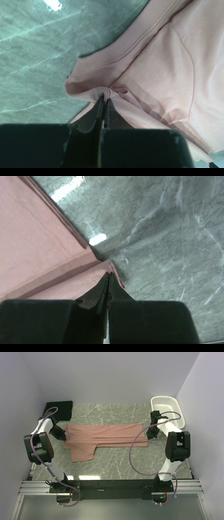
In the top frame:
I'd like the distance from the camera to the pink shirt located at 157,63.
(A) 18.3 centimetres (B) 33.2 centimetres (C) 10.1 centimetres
(A)
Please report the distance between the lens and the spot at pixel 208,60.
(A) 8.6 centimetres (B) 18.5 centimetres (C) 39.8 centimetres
(B)
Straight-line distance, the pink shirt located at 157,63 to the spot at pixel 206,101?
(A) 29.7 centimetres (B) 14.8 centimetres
(B)
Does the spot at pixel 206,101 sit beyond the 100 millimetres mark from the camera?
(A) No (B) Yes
(B)
